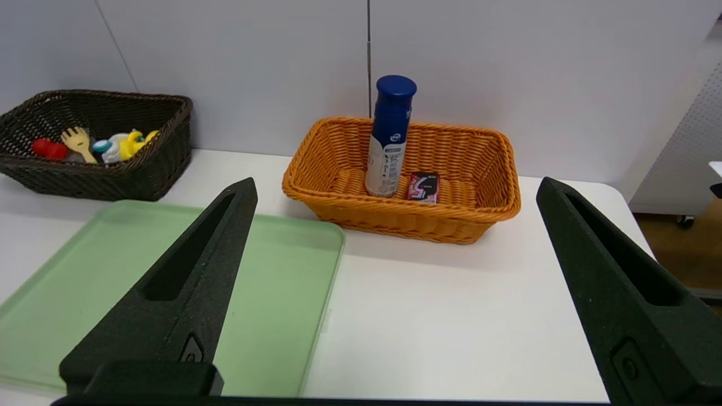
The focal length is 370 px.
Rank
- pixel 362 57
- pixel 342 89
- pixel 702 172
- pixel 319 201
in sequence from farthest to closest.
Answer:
pixel 702 172 > pixel 342 89 > pixel 362 57 > pixel 319 201

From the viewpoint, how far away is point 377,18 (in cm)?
49.1

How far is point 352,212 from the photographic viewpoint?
48.0 cm

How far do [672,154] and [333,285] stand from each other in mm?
1188

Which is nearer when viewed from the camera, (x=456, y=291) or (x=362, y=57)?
(x=456, y=291)

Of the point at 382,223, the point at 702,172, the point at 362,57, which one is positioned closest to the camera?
the point at 382,223

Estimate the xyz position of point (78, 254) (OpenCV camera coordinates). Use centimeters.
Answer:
(-39.0, 6.3, 49.6)

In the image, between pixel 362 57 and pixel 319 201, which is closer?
pixel 319 201

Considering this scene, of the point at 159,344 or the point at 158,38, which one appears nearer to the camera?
the point at 159,344

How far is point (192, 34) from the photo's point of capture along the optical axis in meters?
0.543

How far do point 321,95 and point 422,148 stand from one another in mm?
179

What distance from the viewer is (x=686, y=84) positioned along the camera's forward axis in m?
0.496

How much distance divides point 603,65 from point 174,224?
64.0cm

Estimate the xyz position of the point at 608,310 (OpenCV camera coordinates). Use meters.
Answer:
(0.059, 0.025, 0.088)

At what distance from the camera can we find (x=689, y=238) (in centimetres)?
128.1

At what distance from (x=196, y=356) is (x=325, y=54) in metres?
0.521

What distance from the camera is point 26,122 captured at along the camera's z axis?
59.8 cm

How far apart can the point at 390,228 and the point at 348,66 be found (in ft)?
0.812

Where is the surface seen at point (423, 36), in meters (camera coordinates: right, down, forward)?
(0.080, -0.233, 0.498)

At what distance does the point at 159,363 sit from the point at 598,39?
1.914 feet

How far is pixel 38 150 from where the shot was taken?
58.3 centimetres

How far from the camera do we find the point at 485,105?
553 millimetres

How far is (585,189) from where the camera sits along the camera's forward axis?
0.604 meters
